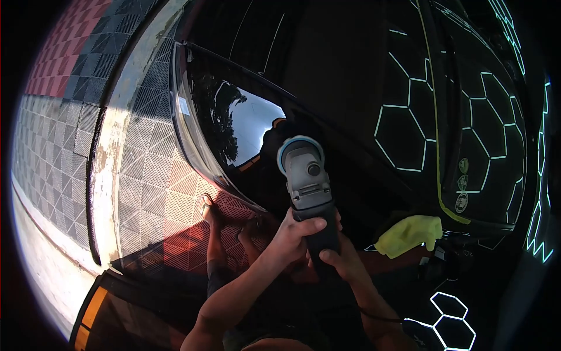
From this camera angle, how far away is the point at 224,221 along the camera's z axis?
3.579 feet

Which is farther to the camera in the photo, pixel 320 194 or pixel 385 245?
pixel 385 245

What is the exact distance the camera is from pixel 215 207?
3.399 ft

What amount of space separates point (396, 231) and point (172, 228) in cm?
124.5

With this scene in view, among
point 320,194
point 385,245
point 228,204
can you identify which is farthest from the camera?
point 228,204

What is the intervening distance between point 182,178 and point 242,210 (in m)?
0.437

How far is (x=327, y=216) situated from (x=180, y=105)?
0.442 meters

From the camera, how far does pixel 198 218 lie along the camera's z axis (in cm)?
102.8

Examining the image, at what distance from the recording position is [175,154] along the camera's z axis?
93.5 centimetres

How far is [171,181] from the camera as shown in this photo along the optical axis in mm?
952

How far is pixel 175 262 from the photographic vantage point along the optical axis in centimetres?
100.3

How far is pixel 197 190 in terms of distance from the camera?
39.67 inches

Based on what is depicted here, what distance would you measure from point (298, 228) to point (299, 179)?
0.072 meters

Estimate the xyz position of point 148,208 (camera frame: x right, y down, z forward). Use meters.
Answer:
(-0.946, 0.230, 0.922)

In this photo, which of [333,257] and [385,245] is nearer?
[333,257]

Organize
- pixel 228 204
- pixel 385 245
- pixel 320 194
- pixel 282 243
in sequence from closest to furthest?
pixel 320 194
pixel 282 243
pixel 385 245
pixel 228 204

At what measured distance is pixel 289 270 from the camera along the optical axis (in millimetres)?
706

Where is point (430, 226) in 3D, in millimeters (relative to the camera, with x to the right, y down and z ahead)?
(373, 138, 350)

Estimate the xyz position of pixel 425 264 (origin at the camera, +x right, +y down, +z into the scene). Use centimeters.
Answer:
(253.1, 166.7, 229.8)

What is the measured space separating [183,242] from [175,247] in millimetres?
91

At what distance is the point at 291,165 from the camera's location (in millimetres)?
255

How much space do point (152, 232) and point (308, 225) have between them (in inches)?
49.12

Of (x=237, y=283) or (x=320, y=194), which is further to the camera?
(x=237, y=283)
